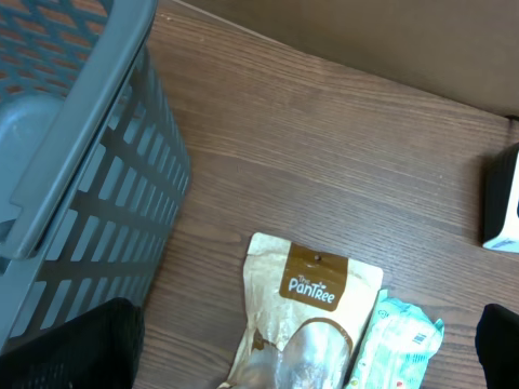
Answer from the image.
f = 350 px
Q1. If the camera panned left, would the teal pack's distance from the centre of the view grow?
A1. yes

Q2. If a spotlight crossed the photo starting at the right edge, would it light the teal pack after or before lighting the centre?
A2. before

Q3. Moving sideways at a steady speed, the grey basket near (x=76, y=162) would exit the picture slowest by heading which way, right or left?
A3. right

